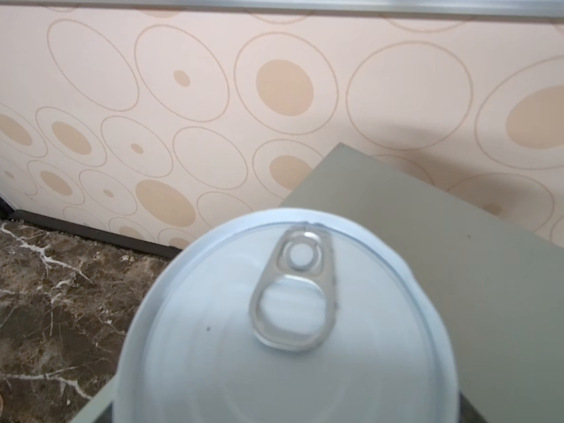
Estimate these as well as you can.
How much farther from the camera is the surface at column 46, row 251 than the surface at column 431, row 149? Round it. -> I'd say 31 cm.
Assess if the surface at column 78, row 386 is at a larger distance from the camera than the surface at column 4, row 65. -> Yes
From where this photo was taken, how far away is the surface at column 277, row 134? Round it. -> It's roughly 35 cm from the lens.
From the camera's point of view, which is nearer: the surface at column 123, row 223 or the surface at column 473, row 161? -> It looks like the surface at column 473, row 161 is nearer.
